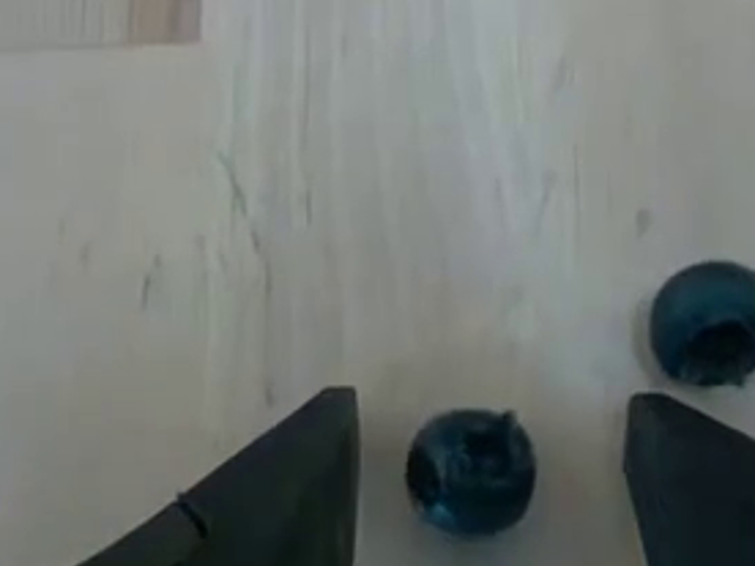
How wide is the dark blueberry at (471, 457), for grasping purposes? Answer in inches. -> 0.6 in
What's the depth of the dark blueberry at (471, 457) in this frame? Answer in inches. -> 4.0 in
